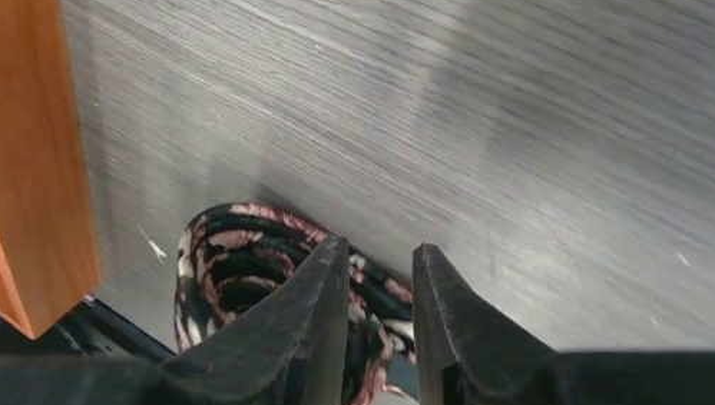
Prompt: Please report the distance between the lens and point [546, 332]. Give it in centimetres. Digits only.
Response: 19.9

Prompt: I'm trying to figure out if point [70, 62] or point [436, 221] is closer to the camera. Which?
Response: point [436, 221]

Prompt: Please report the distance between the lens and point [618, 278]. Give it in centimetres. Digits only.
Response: 17.0

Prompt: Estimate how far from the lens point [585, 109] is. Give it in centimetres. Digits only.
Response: 14.4

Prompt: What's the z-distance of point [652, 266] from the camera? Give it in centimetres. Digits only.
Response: 16.1

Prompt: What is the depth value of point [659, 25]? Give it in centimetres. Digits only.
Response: 12.3

